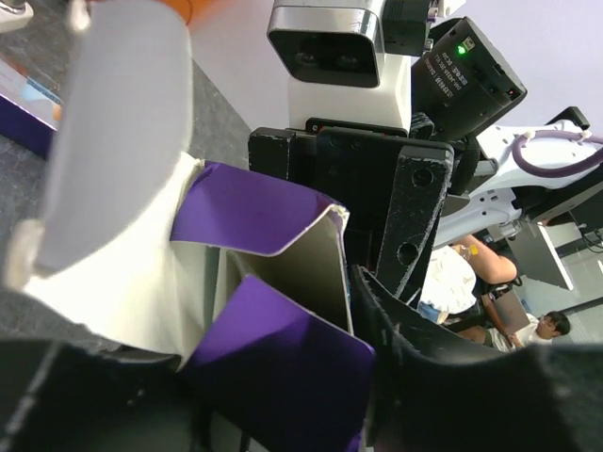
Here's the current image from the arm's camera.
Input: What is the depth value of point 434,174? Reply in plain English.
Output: Along the camera's viewing axis, point 434,174 is 14.7 cm out.
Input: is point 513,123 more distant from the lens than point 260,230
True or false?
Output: True
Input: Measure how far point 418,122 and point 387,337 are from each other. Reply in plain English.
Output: In the real scene, point 418,122 and point 387,337 are separated by 17.5 cm, point to point.
